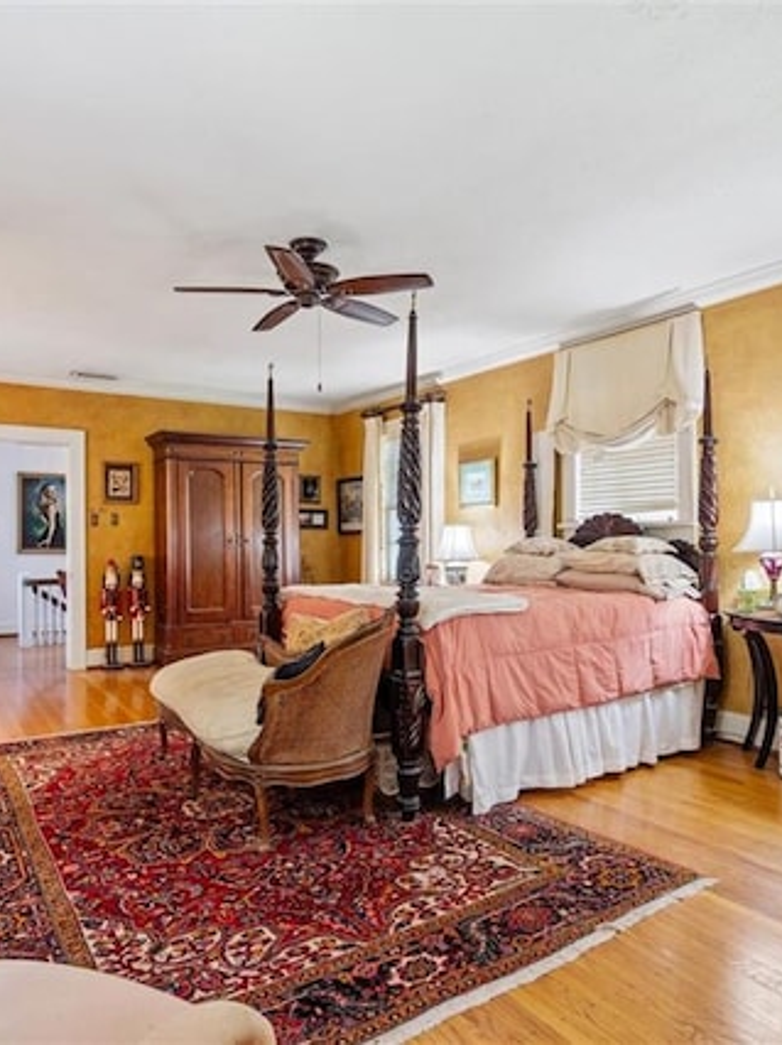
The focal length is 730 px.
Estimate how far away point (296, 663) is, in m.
2.782
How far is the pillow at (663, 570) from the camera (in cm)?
404.7
